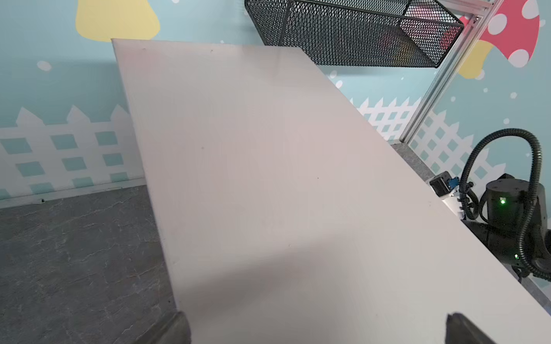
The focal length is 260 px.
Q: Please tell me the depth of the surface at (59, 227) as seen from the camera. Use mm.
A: 515 millimeters
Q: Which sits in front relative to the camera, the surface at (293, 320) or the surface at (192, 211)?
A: the surface at (293, 320)
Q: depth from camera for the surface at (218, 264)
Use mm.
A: 142 millimeters
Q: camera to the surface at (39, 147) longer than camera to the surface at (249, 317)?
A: yes
